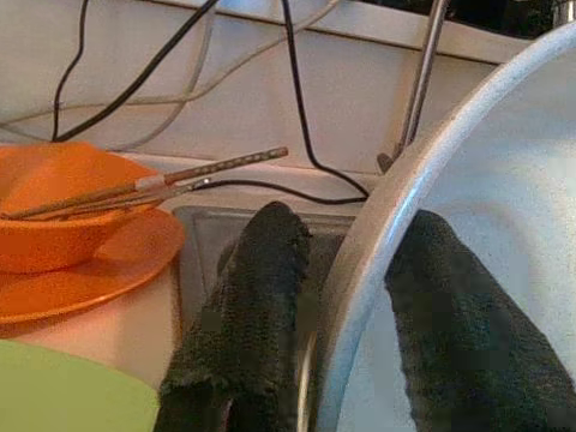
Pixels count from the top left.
**Question:** Camera distance of pixel (473, 101)? Measure in inches. Format: JSON
**Answer:** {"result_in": 2.9}

**Question:** Camera distance of pixel (124, 34)? Measure in inches. Format: JSON
**Answer:** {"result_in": 18.4}

**Question:** Camera distance of pixel (250, 240)? Measure in inches. Format: JSON
**Answer:** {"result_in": 3.4}

